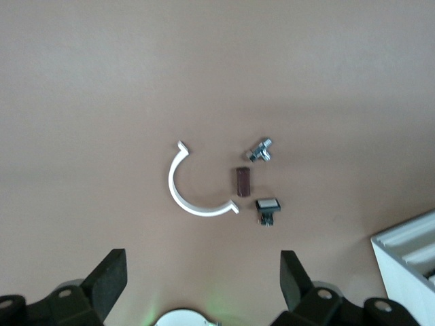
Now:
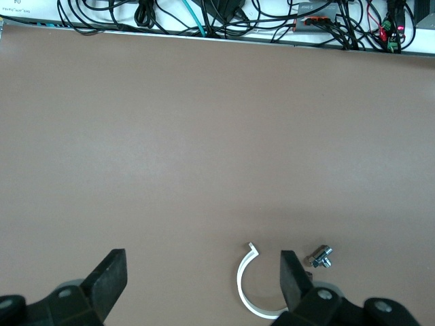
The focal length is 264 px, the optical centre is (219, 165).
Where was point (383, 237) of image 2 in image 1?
[329, 124]
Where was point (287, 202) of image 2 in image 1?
[219, 90]
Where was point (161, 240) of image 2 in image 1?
[78, 147]
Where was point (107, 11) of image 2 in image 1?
out of view
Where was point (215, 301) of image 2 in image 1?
[150, 203]
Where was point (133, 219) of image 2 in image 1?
[38, 126]
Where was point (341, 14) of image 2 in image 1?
out of view
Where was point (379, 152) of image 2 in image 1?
[334, 17]
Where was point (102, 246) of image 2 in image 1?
[11, 160]
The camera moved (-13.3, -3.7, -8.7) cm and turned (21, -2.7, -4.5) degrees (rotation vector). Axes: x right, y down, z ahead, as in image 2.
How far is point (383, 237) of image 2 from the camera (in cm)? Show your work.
Same point in image 1: (329, 124)
Lens distortion: small
With the camera's turn undone = (329, 124) rotated by (-21, 2.7, 4.5) degrees = (345, 232)
Disparity in x = 345 - 383 = -38 px
Pixels from centre = 345 - 219 = 126 px
Depth = (focal length × move right - pixels from centre × move ahead) / disparity = (264 × (-13.3) - 126 × (-8.7)) / (-38) = (-3511.2 - (-1096.2)) / (-38) = -2415 / (-38) = 63.6 cm
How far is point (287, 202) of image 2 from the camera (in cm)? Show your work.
Same point in image 1: (219, 90)
Lens distortion: small
With the camera's turn undone = (219, 90) rotated by (-21, 2.7, 4.5) degrees = (233, 189)
Disparity in x = 233 - 287 = -54 px
Pixels from centre = 233 - 219 = 14 px
Depth = (focal length × move right - pixels from centre × move ahead) / disparity = (264 × (-13.3) - 14 × (-8.7)) / (-54) = (-3511.2 - (-121.8)) / (-54) = -3389.4 / (-54) = 62.8 cm
